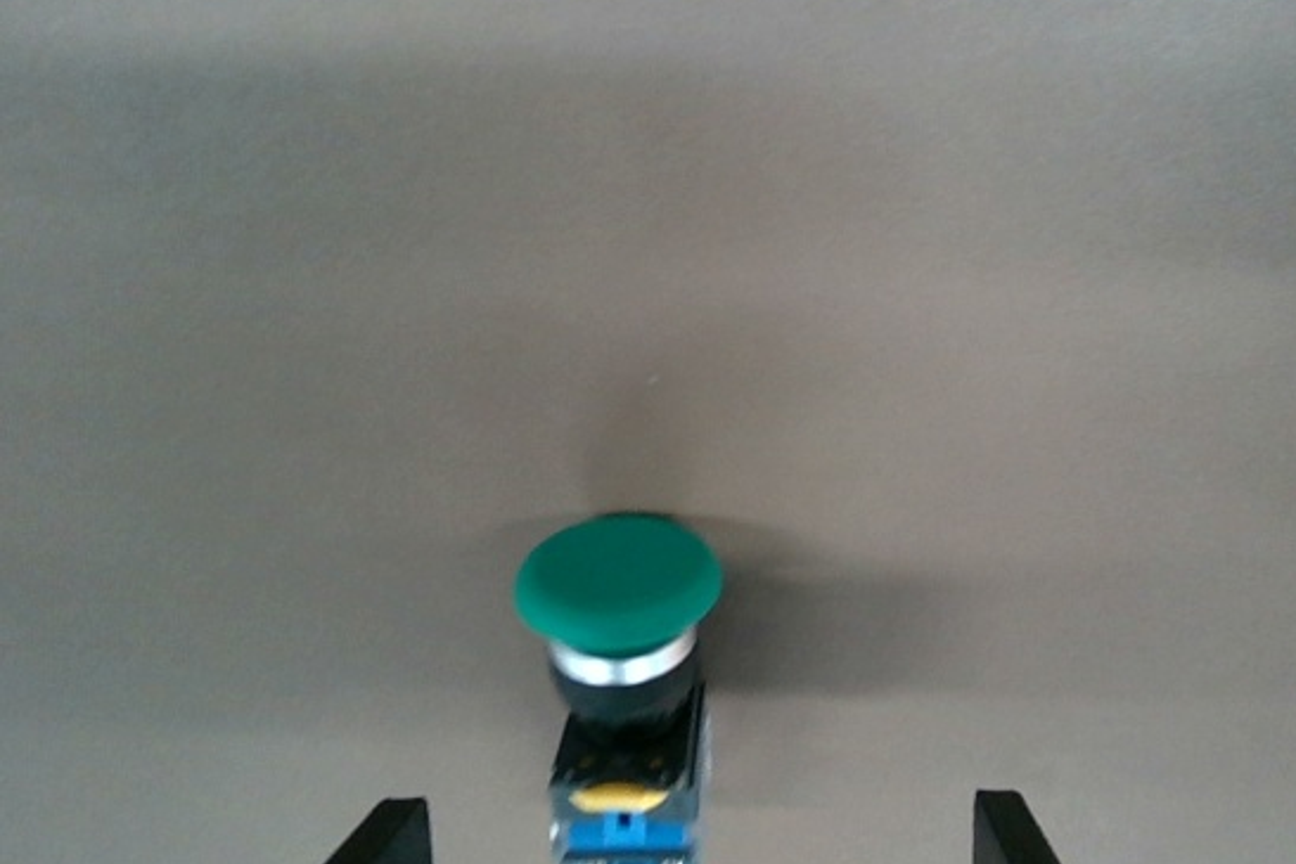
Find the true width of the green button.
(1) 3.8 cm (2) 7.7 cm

(1) 3.8 cm

